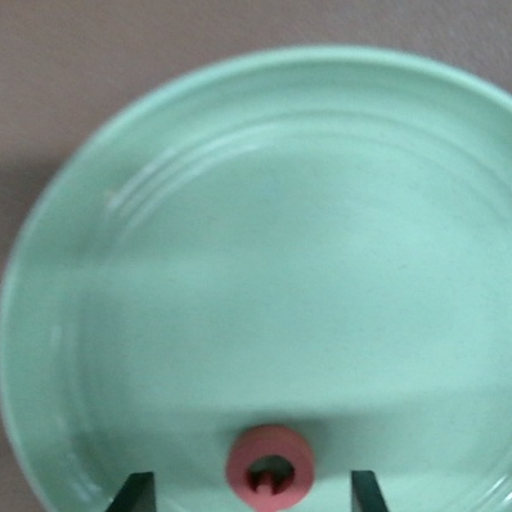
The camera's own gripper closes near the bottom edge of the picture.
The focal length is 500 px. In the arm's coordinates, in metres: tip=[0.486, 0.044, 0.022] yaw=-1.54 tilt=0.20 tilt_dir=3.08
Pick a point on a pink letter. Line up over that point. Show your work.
Pink letter: at (272, 471)
Where the gripper would land: (254, 466)
Error right in the image ≈ 0.006 m
Error up in the image ≈ -0.005 m
Image right, in the arm's axes = (cos(yaw), sin(yaw)) = (cos(-1.54), sin(-1.54)) = (0.031, -1.000)
Image up, in the arm's axes = (-sin(yaw), cos(yaw)) = (1.000, 0.031)
Move = error right · image right + error up · image up = 0.006 · (0.031, -1.000) + (-0.005) · (1.000, 0.031) = (-0.005, -0.006) m
Target = tip + move = (0.486, 0.044) + (-0.005, -0.006) = (0.481, 0.038) m
Distance to move = √((-0.005)² + (-0.006)²) = 0.008 m
Lined up before the move (within 0.02 m)? 0.008 < 0.02, so yes
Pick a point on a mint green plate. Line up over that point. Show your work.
Mint green plate: at (320, 167)
Where the gripper would land: (254, 466)
Error right in the image ≈ 0.023 m
Error up in the image ≈ 0.102 m
Image right, in the arm's axes = (cos(yaw), sin(yaw)) = (cos(-1.54), sin(-1.54)) = (0.031, -1.000)
Image up, in the arm's axes = (-sin(yaw), cos(yaw)) = (1.000, 0.031)
Move = error right · image right + error up · image up = 0.023 · (0.031, -1.000) + 0.102 · (1.000, 0.031) = (0.103, -0.020) m
Target = tip + move = (0.486, 0.044) + (0.103, -0.020) = (0.589, 0.024) m
Distance to move = √(0.103² + (-0.020)²) = 0.105 m
Lined up before the move (within 0.02 m)? 0.105 ≥ 0.02, so no
